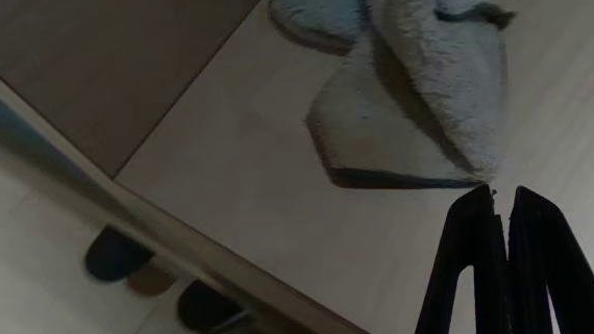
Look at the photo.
Query: For this image, determine the depth of the cloth @ [403, 30].
A) 31.5 cm
B) 96.4 cm
C) 18.0 cm
D) 55.1 cm
Result: A
Query: Depth-wise, which is further back, the surface at [178, 123] or the surface at [159, 311]?
A) the surface at [178, 123]
B) the surface at [159, 311]
Result: B
Query: the depth at the surface at [105, 151]?
A) 53.0 cm
B) 35.0 cm
C) 80.0 cm
Result: B
Query: How far is the surface at [26, 299] from me, looking through this camera?
A) 233.8 cm
B) 1126.5 cm
C) 513.2 cm
D) 106.5 cm
Result: D
Query: What's the range from the camera to the surface at [148, 157]?
A) 16.7 cm
B) 36.7 cm
Result: B
Query: need distance the surface at [148, 157] to the cloth @ [403, 30]
A) 30.8 cm
B) 3.2 cm
C) 14.5 cm
D) 6.8 cm
Result: C
Query: What's the depth to the surface at [419, 125]?
A) 33.9 cm
B) 21.4 cm
Result: A
Query: what depth is the surface at [536, 114] at
A) 17.4 cm
B) 68.0 cm
C) 134.4 cm
D) 34.3 cm
Result: D
